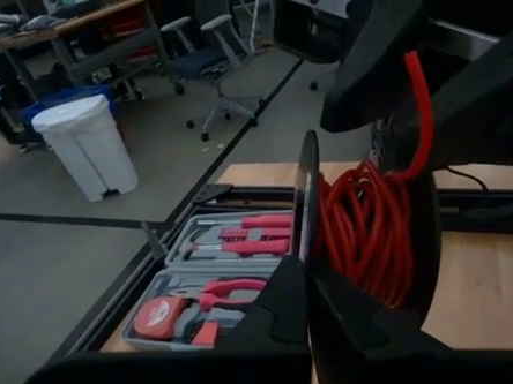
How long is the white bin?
0.62 m
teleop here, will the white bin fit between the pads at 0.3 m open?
no
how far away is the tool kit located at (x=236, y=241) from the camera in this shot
0.57 m
